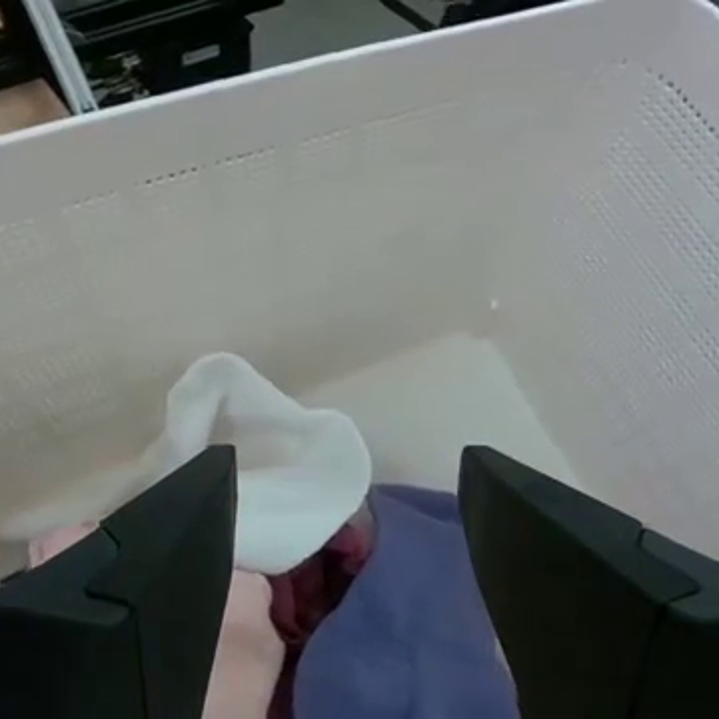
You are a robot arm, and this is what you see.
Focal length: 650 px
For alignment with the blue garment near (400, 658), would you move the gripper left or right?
right
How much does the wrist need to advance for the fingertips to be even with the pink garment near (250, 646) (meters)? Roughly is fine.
0.07
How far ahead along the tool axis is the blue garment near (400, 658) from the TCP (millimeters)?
75
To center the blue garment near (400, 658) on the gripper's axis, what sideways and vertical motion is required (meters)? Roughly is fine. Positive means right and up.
0.03, -0.11
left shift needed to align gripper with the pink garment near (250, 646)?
yep
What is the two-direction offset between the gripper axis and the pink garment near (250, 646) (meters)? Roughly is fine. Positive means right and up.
-0.02, -0.10
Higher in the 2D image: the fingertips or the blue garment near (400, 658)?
the fingertips
